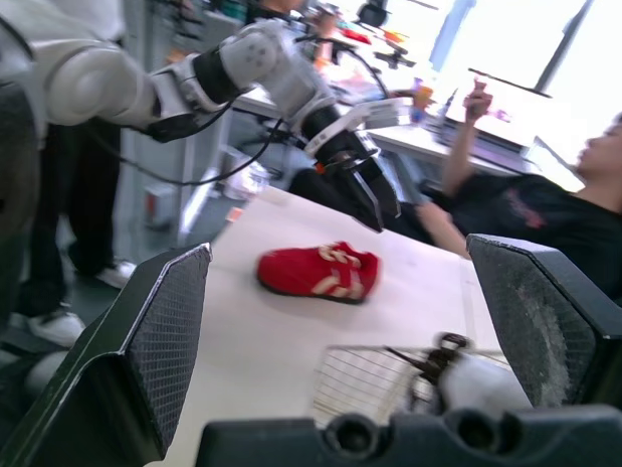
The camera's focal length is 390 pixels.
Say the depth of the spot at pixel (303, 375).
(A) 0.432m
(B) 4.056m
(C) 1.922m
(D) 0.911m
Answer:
(A) 0.432m
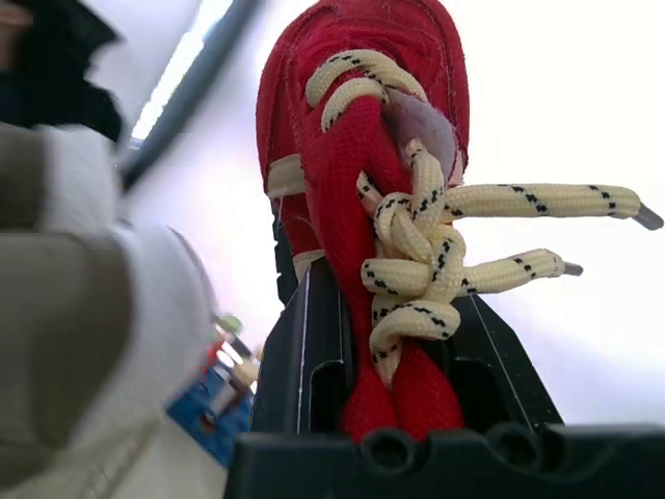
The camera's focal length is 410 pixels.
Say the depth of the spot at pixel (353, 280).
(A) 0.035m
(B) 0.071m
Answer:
(B) 0.071m
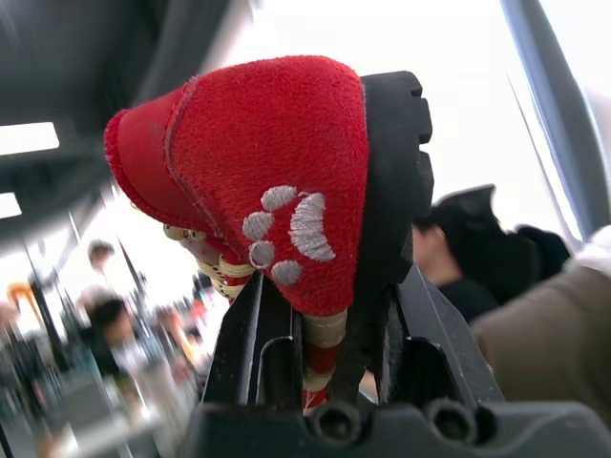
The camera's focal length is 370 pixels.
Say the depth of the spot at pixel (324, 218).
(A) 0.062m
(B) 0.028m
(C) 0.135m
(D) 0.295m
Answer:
(A) 0.062m
